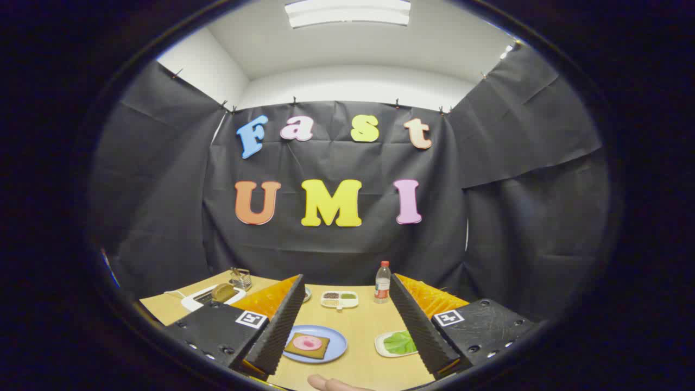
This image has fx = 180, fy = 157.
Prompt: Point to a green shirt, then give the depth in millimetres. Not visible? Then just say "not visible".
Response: not visible

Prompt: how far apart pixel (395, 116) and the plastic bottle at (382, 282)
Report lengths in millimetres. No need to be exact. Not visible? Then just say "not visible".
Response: roughly 1209 mm

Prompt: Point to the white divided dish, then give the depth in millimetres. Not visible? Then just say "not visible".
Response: (340, 299), 628 mm

